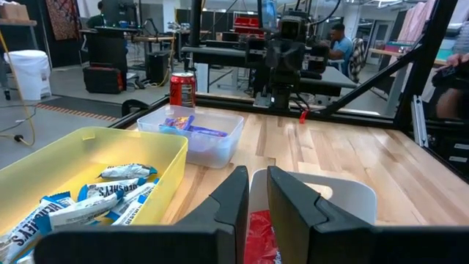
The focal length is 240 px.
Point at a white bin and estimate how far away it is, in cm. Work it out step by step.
Position in the image: (30, 61)
Edges: (27, 50), (40, 98)
Apparent size = sqrt((40 - 27)**2 + (98 - 50)**2) = 50 px
Physical size ~ 64.4 cm
Depth = focal length * physical size / apparent size = 240 * 64.4 / 50 = 309.1 cm
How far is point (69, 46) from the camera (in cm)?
499.5
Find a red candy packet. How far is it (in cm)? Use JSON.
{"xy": [261, 249], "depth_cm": 25.6}
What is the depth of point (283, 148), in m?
0.532
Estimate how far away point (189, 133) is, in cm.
41.4
